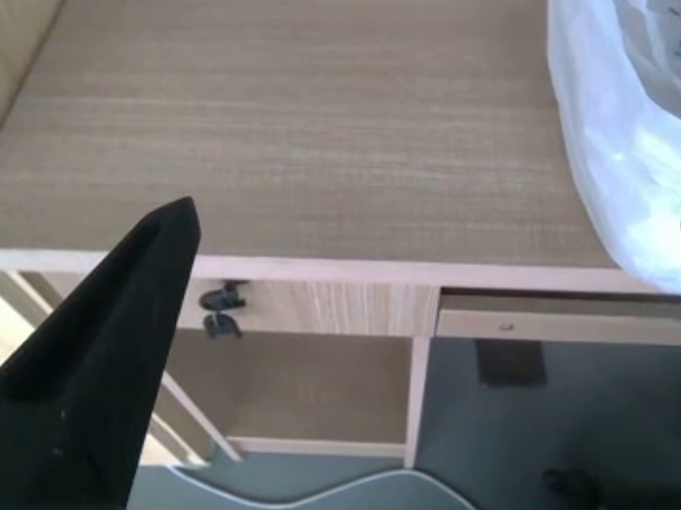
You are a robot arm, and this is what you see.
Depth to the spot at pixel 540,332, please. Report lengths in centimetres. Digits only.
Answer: 51
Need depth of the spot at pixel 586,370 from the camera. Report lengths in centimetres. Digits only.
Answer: 106
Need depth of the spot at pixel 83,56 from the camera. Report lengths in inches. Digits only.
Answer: 19
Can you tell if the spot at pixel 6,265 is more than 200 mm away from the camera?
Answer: yes
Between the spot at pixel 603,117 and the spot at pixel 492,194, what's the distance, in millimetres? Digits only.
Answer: 100
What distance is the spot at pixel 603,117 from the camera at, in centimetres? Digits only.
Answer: 32
